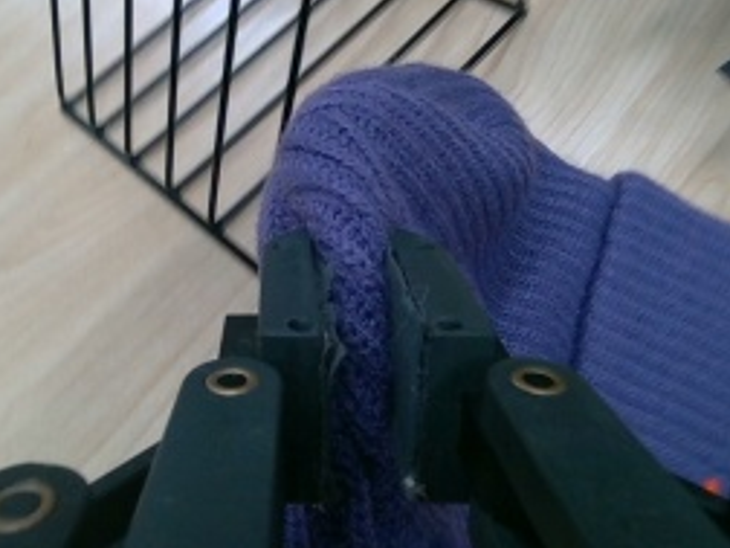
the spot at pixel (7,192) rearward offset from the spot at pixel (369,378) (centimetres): 20
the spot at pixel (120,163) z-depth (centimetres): 30
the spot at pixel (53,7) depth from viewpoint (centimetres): 33
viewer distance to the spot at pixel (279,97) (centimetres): 31
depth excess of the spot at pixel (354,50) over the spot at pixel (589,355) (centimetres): 12
